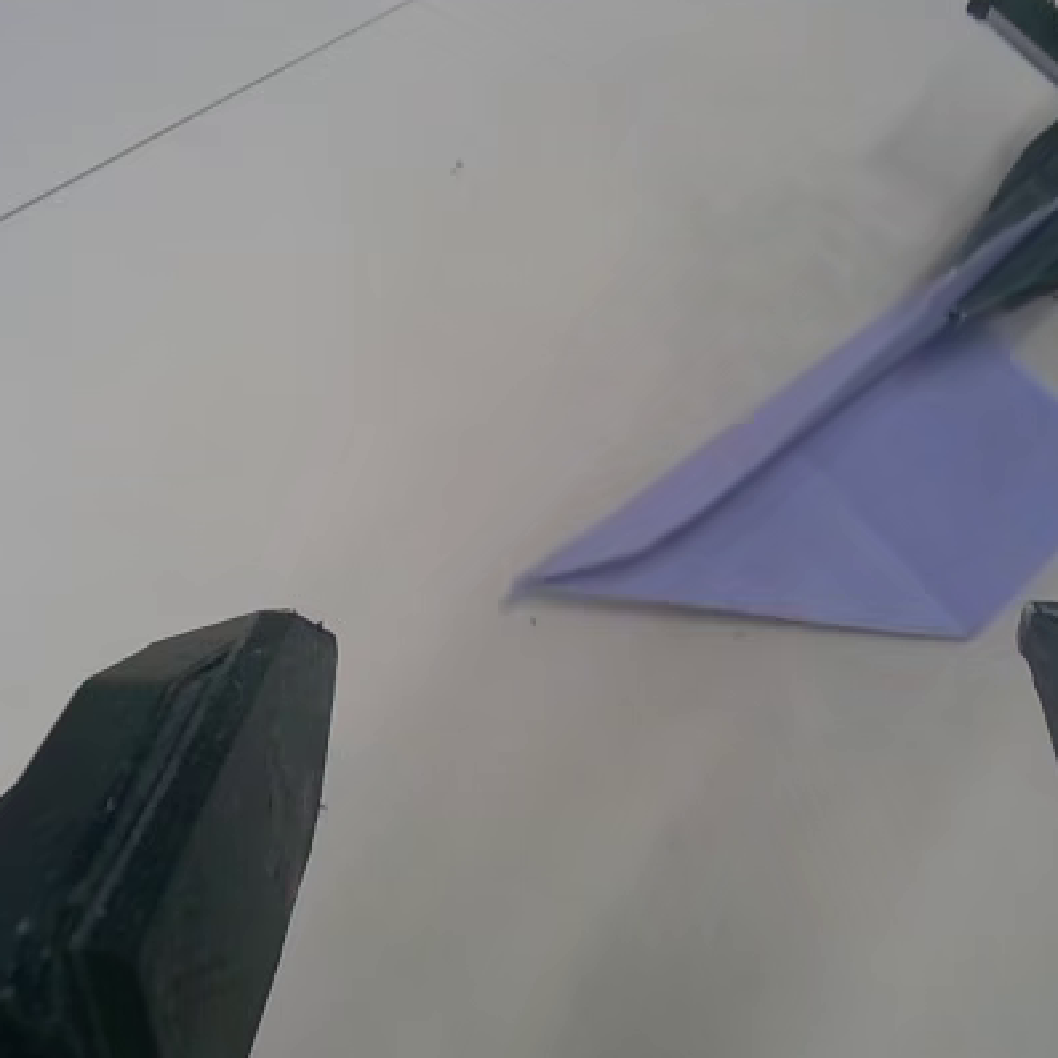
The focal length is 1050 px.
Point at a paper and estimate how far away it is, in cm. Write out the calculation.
Location: (894, 497)
Opposite edges: (786, 386), (966, 634)
Size in pixels = √((966 - 786)² + (634 - 386)²) = 306 px
True size ≈ 7.4 cm
Depth = focal length × true size / size in pixels = 1050 × 7.4 / 306 = 25.4 cm
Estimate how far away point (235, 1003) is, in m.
0.07
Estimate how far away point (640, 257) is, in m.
0.28
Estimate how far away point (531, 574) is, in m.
0.23
